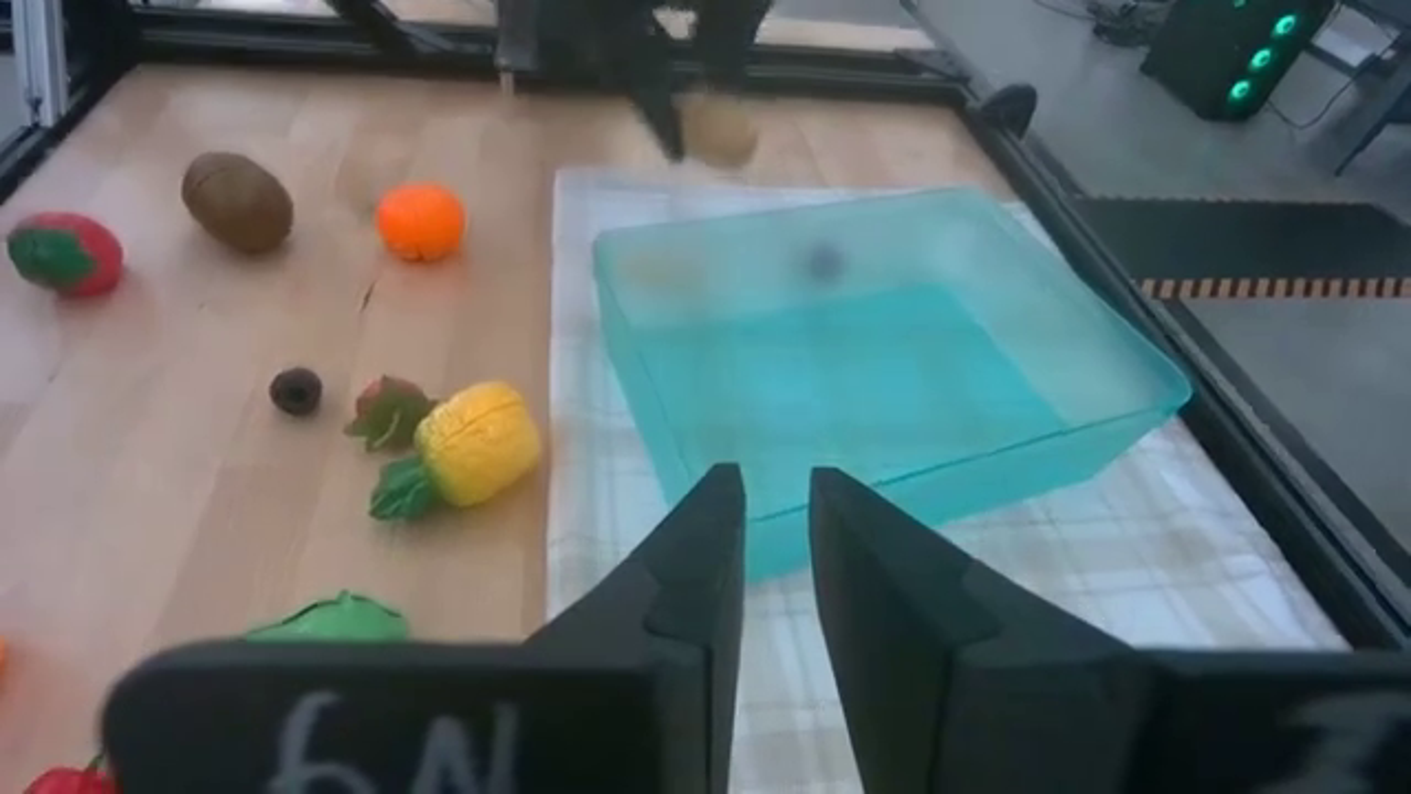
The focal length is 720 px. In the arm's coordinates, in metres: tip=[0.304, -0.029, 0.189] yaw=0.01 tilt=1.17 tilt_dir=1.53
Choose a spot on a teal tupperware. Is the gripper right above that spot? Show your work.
Teal tupperware: pixel (869, 338)
Going straight down, the gripper lands: below the image
Error right in the image ≈ 0.114 m
Error up in the image ≈ 0.276 m
Image right, in the arm's axes = (cos(yaw), sin(yaw)) = (cos(0.01), sin(0.01)) = (1.000, 0.010)
Image up, in the arm's axes = (-sin(yaw), cos(yaw)) = (-0.010, 1.000)
Move = error right * image right + error up * image up = 0.114 * (1.000, 0.010) + 0.276 * (-0.010, 1.000) = (0.111, 0.277) m
New position = tip + move = (0.304, -0.029) + (0.111, 0.277) = (0.415, 0.248) m
Distance to move = sqrt(0.111^2 + 0.277^2) = 0.298 m
Lined up (within 0.02 m)? 0.298 >= 0.02, so no
